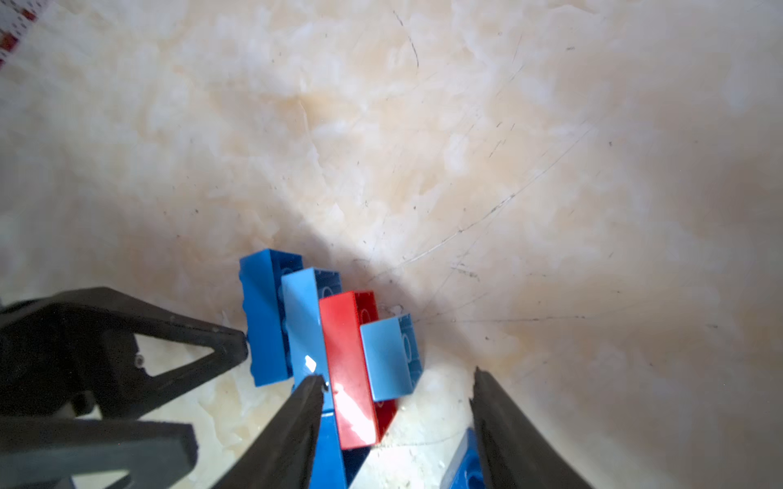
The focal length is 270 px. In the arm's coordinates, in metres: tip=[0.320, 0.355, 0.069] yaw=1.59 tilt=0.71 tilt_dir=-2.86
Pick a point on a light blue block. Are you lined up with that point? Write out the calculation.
Light blue block: at (392, 359)
Going straight down, the gripper lands at: (409, 377)
Gap right in the image ~ -0.008 m
Gap up in the image ~ 0.007 m
Image right, in the arm's axes = (cos(yaw), sin(yaw)) = (cos(1.59), sin(1.59)) = (-0.019, 1.000)
Image up, in the arm's axes = (-sin(yaw), cos(yaw)) = (-1.000, -0.019)
Move = gap right * image right + gap up * image up = -0.008 * (-0.019, 1.000) + 0.007 * (-1.000, -0.019) = (-0.007, -0.008) m
Target = tip + move = (0.320, 0.355) + (-0.007, -0.008) = (0.313, 0.347) m
Length of the move = sqrt((-0.007)**2 + (-0.008)**2) = 0.011 m
Lined up (within 0.02 m)? 0.011 < 0.02, so yes
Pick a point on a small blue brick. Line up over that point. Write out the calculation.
Small blue brick: at (265, 267)
Going straight down, the gripper lands at: (409, 377)
Gap right in the image ~ -0.078 m
Gap up in the image ~ 0.048 m
Image right, in the arm's axes = (cos(yaw), sin(yaw)) = (cos(1.59), sin(1.59)) = (-0.019, 1.000)
Image up, in the arm's axes = (-sin(yaw), cos(yaw)) = (-1.000, -0.019)
Move = gap right * image right + gap up * image up = -0.078 * (-0.019, 1.000) + 0.048 * (-1.000, -0.019) = (-0.047, -0.079) m
Target = tip + move = (0.320, 0.355) + (-0.047, -0.079) = (0.273, 0.276) m
Length of the move = sqrt((-0.047)**2 + (-0.079)**2) = 0.092 m
Already lined up (within 0.02 m)? 0.092 >= 0.02, so no
